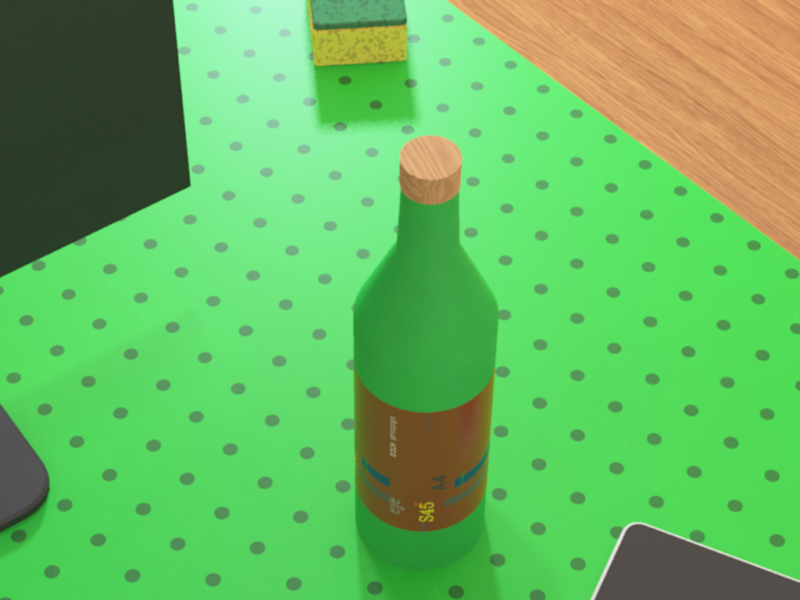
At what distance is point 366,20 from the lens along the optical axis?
1445 millimetres

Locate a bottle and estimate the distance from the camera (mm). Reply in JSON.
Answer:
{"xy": [423, 376], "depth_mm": 1061}

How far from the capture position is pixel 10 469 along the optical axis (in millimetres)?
1230

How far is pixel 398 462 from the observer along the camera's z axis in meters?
1.122

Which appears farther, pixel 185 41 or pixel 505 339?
pixel 185 41

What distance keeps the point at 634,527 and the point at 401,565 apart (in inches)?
5.44

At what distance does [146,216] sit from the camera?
4.518 feet

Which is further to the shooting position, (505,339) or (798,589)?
(505,339)

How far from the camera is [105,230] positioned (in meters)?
1.368

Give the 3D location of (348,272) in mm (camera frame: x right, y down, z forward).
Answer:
(-33, -18, 1347)

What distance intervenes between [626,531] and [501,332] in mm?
171

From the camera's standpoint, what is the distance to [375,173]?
4.611 ft

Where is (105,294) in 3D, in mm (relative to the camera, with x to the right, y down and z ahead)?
(-189, -4, 1333)

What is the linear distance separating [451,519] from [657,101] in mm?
1319

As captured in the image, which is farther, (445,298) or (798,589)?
(798,589)

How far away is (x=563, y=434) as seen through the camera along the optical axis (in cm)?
126.3

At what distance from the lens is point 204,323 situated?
1318 mm

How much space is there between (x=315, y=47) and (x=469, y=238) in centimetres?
19.5
